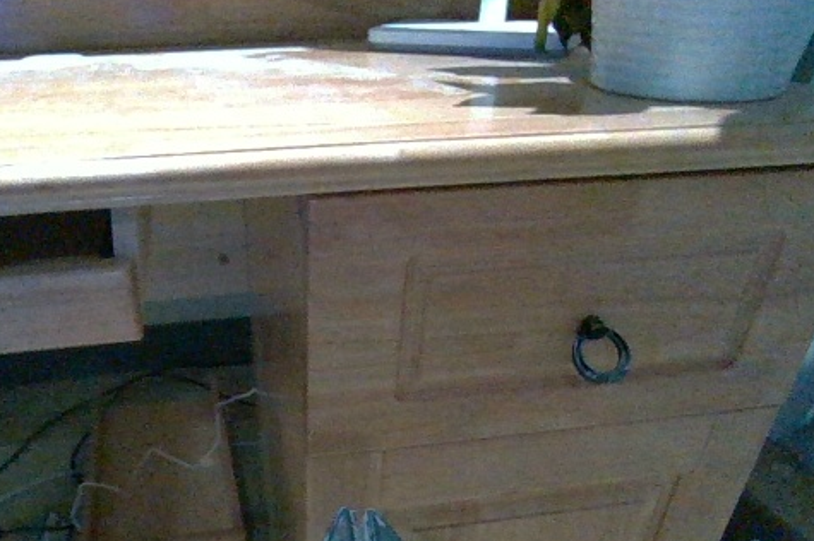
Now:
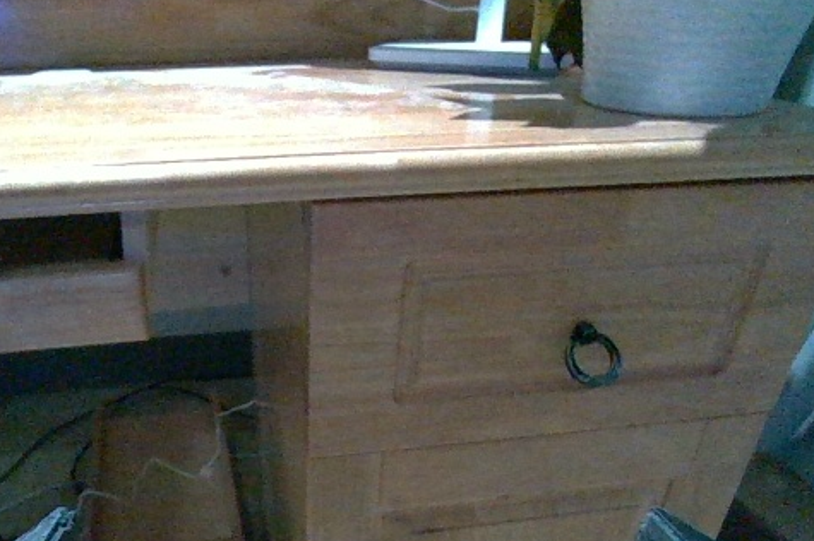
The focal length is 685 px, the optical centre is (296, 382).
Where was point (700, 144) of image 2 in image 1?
[712, 132]
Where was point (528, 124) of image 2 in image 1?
[534, 111]
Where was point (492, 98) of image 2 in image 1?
[496, 82]
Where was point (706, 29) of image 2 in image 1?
[721, 10]
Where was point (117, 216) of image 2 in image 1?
[107, 212]
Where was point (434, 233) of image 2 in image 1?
[437, 227]
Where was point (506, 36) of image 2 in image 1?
[510, 16]
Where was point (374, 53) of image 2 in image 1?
[374, 35]
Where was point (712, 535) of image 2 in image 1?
[720, 527]
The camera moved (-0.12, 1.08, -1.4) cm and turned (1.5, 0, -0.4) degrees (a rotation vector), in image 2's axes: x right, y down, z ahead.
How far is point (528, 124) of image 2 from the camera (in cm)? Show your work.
Same point in image 1: (534, 111)
Lens distortion: small
Corrected for the turn = (534, 111) rotated by (-1.5, 0, 0.4) degrees = (533, 133)
Disparity in y = 133 - 124 = 9 px, too small to triangulate
Depth ≈ 47.5 cm
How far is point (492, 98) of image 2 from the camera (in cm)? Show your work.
Same point in image 1: (496, 82)
Lens distortion: small
Corrected for the turn = (496, 82) rotated by (-1.5, 0, 0.4) degrees = (496, 105)
Disparity in y = 105 - 98 = 7 px, too small to triangulate
Depth ≈ 57.8 cm
